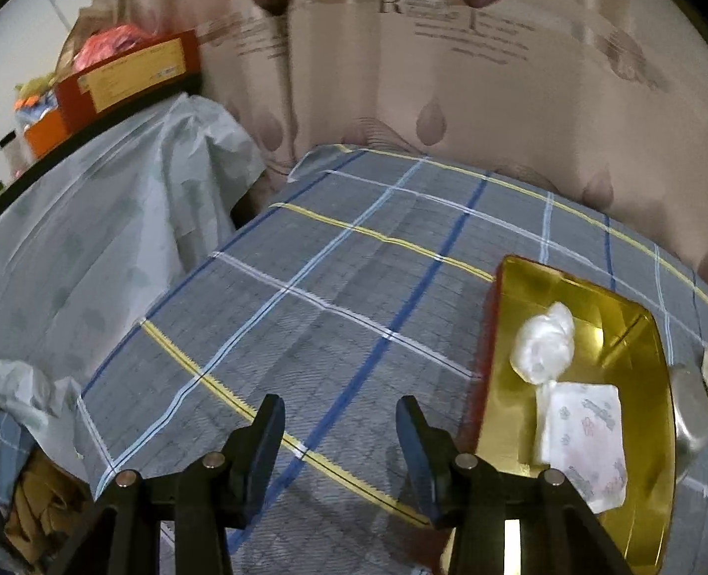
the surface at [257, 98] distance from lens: 43.4cm
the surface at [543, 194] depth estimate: 38.7cm
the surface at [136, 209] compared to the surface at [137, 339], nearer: the surface at [137, 339]
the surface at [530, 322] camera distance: 19.9cm
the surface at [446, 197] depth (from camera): 38.0cm
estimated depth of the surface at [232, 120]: 62.8cm
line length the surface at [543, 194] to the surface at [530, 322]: 30.0cm
